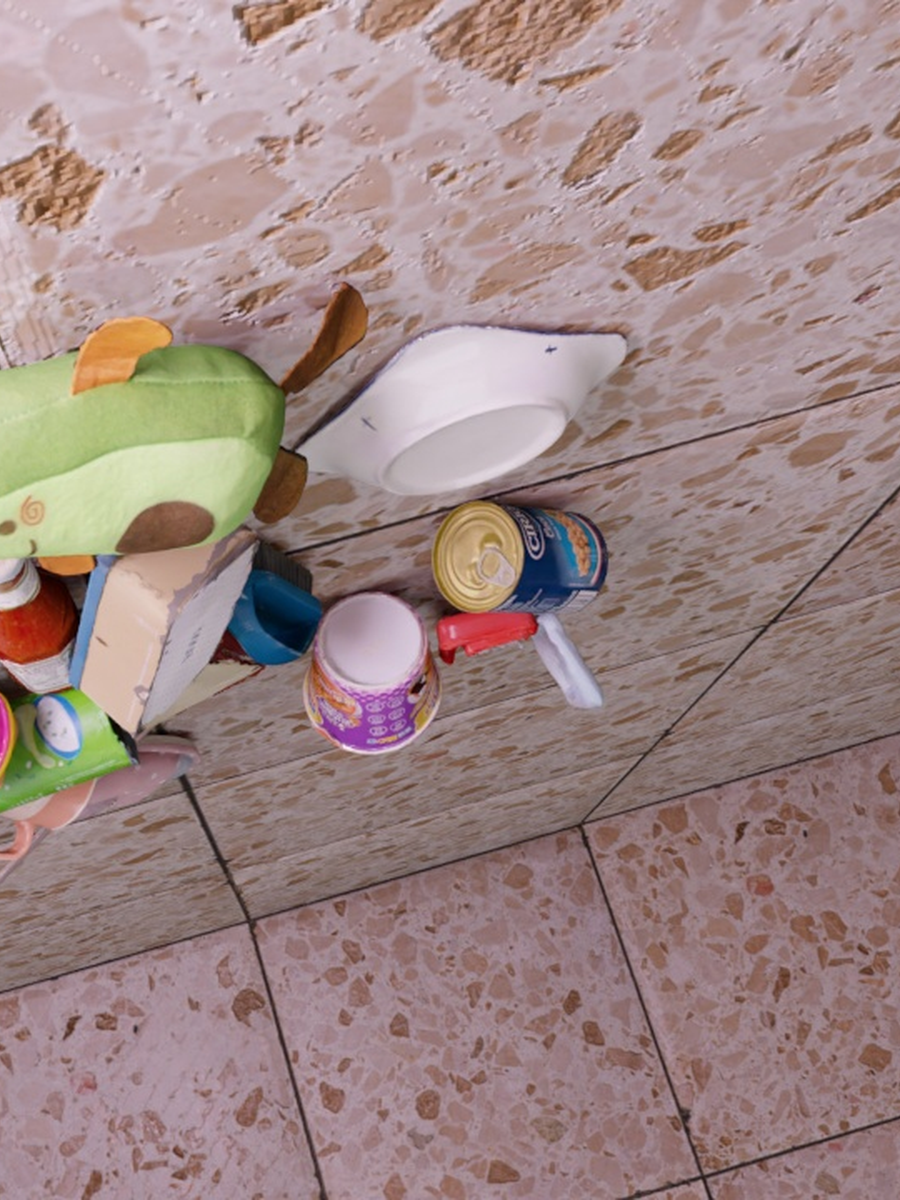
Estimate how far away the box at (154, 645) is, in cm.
89.7
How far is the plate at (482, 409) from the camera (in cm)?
86.3
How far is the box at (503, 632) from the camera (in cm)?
120.6
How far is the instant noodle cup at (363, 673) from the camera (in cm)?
117.8
